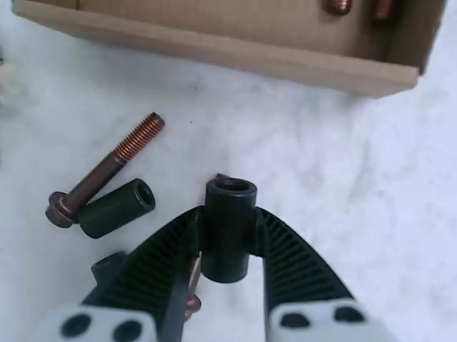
The depth of the sleeve is 0.120 metres.
The image puts the box at a depth of 0.125 metres.
The physical width of the sleeve comes out to 0.019 metres.
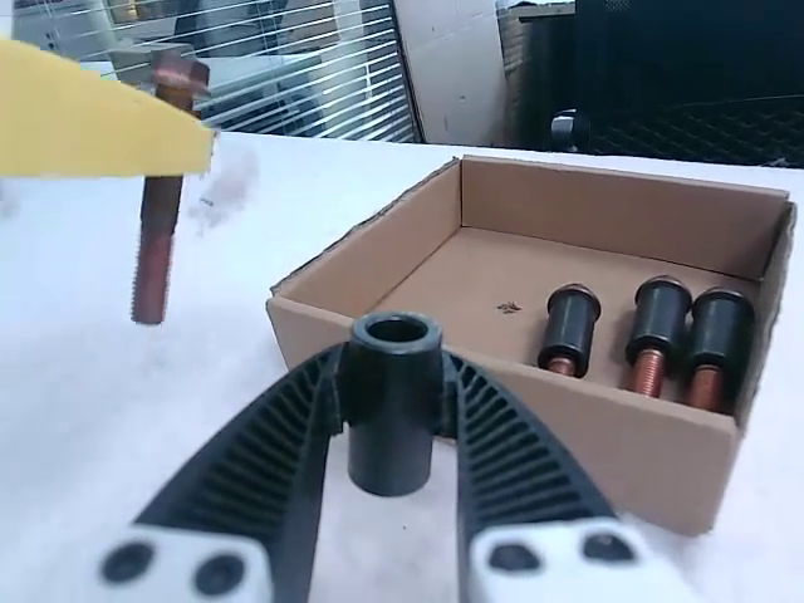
The depth of the sleeve is 0.115 metres.
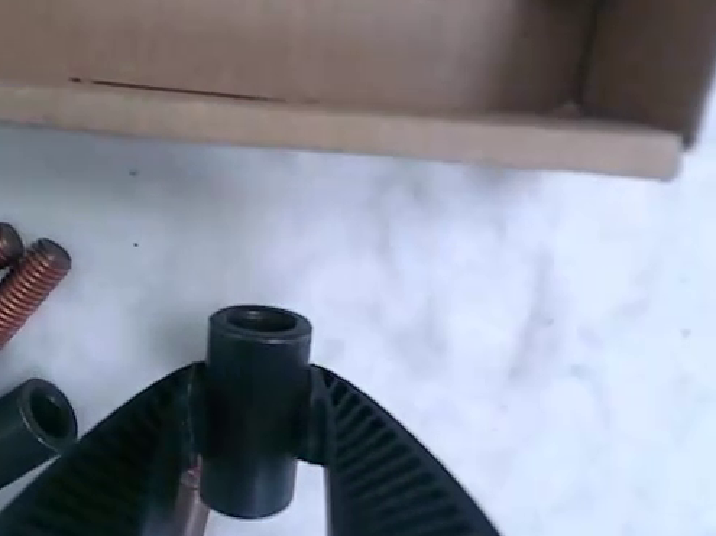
The depth of the sleeve is 0.120 metres.
